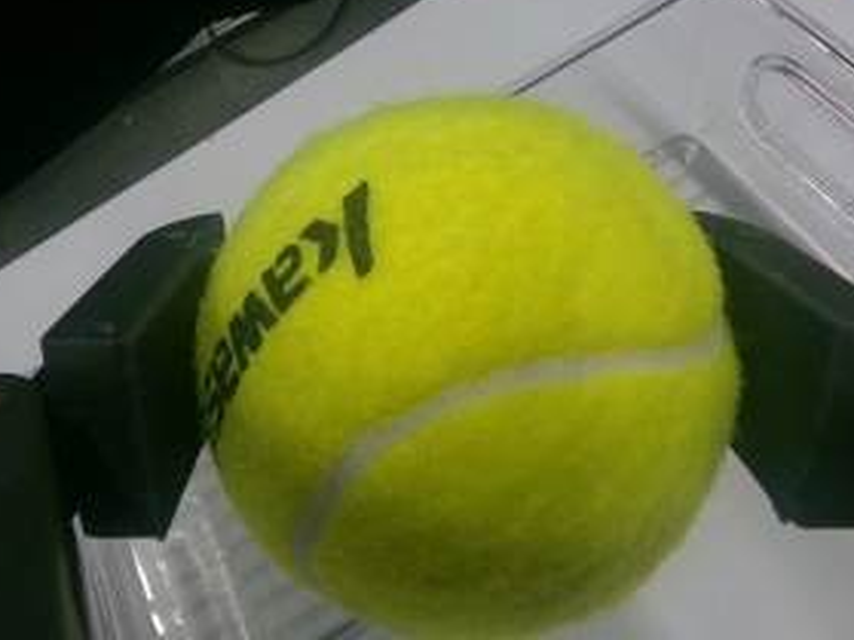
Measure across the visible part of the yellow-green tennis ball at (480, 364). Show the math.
Physical size ≈ 5.9 cm
Edges: (208, 419), (722, 316)
Apparent size = √((722 − 208)² + (419 − 316)²) = 524 px
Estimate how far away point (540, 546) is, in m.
0.07
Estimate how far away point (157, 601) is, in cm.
22.0
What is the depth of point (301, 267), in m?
0.07
